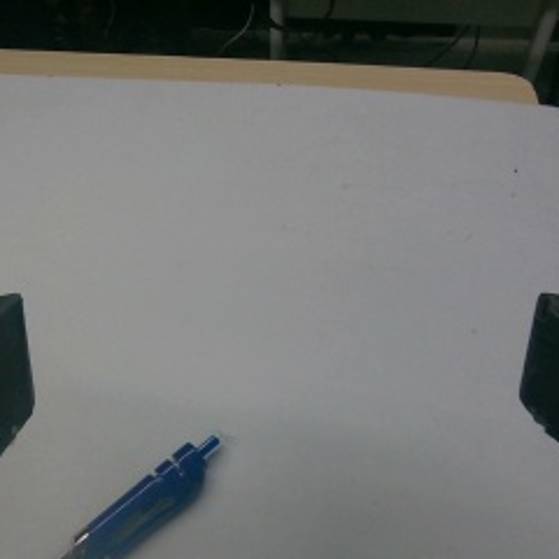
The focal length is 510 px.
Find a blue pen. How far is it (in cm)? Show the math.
Pixel: (164, 492)
Opposite edges: (133, 489), (162, 523)
Size in pixels = sqrt((162 - 133)**2 + (523 - 489)**2) = 45 px
True size ~ 1.5 cm
Depth = focal length * true size / size in pixels = 510 * 1.5 / 45 = 17.0 cm
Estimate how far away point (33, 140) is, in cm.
35.9
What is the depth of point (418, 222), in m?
0.273
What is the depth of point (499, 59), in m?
1.662
